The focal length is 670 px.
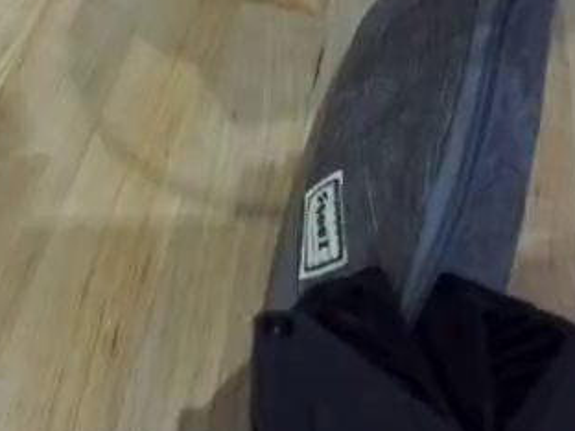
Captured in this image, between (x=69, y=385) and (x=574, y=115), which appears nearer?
(x=69, y=385)

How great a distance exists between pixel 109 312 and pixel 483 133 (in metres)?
0.145

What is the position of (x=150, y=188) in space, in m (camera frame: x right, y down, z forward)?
(-0.058, -0.011, 0.279)

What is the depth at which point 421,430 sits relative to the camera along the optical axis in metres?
0.113

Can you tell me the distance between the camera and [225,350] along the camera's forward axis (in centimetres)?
24.9

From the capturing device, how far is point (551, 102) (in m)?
0.363

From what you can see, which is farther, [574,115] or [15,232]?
[574,115]

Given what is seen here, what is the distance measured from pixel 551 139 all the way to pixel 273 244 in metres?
0.163

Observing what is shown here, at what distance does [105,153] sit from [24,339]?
0.088 meters

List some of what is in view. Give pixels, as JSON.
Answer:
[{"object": "white label", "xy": [321, 227]}]

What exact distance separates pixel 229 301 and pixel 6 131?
0.120 metres

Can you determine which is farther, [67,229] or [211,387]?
[67,229]

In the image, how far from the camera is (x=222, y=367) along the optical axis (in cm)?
24.5

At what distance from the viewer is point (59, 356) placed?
9.20 inches

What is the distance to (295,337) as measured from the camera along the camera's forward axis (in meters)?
0.139

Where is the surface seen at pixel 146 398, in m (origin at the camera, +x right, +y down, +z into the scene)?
(-0.050, 0.065, 0.233)

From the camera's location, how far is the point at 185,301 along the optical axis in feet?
0.840

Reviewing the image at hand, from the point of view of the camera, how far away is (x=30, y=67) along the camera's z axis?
30.0 cm
